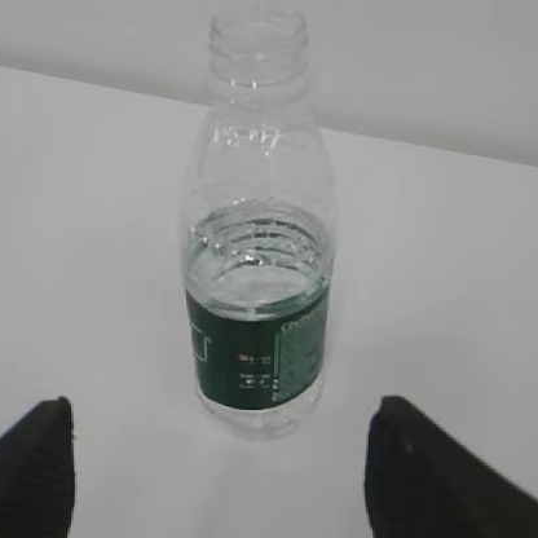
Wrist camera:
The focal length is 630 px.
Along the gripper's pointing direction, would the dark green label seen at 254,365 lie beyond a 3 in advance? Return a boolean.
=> true
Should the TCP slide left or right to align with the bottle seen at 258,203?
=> right
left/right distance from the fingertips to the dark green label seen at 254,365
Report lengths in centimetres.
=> right by 1.8 cm
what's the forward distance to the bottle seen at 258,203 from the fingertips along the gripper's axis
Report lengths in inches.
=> 4.3 in
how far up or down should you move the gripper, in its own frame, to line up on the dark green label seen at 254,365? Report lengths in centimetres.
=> down by 6.0 cm
